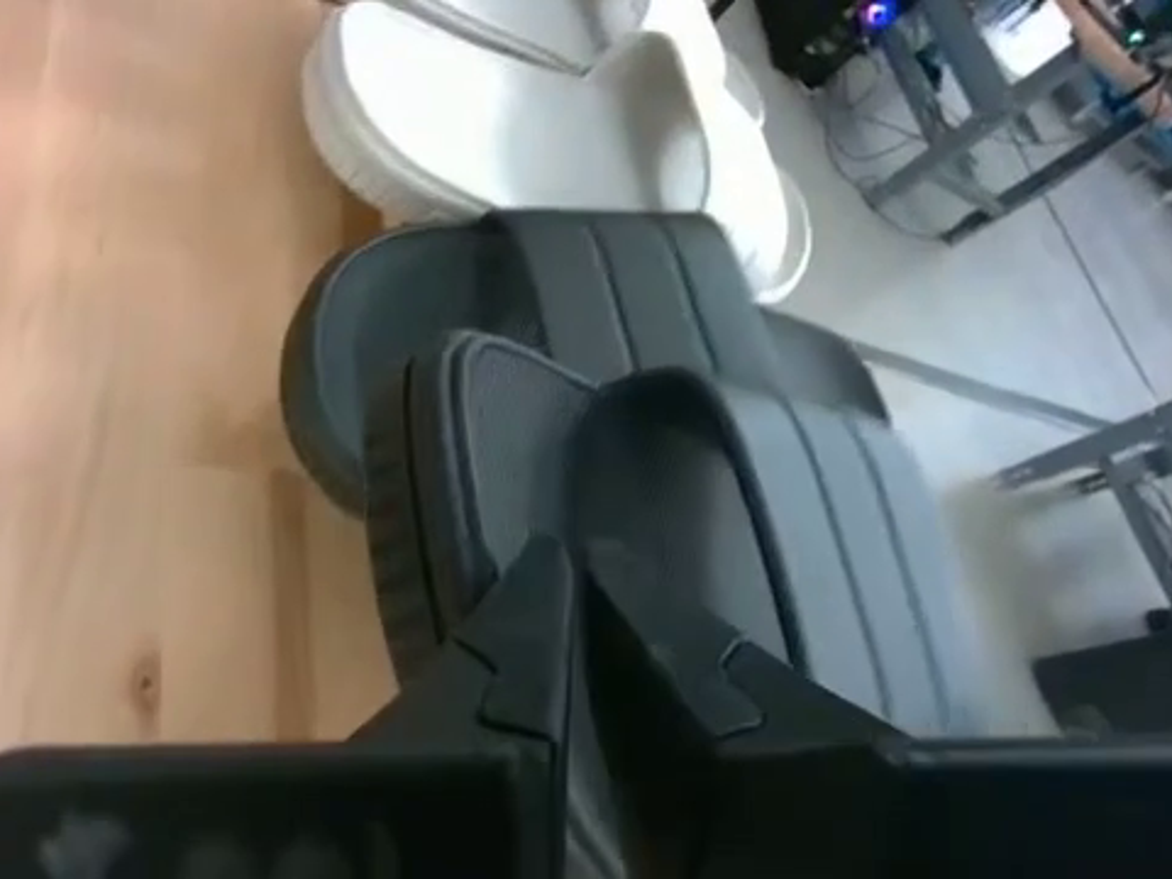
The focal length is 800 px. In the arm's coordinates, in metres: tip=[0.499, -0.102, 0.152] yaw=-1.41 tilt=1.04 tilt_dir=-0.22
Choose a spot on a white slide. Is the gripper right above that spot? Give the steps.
White slide: pixel (457, 133)
Going straight down, the gripper lands at: (255, 751)
Error right in the picture ≈ 0.011 m
Error up in the picture ≈ 0.186 m
Picture right, in the arm's axes = (cos(yaw), sin(yaw)) = (cos(-1.41), sin(-1.41)) = (0.160, -0.987)
Picture up, in the arm's axes = (-sin(yaw), cos(yaw)) = (0.987, 0.160)
Move = error right · picture right + error up · picture up = 0.011 · (0.160, -0.987) + 0.186 · (0.987, 0.160) = (0.185, 0.019) m
Target = tip + move = (0.499, -0.102) + (0.185, 0.019) = (0.684, -0.083) m
Distance to move = √(0.185² + 0.019²) = 0.186 m
Lined up (within 0.02 m)? 0.186 ≥ 0.02, so no
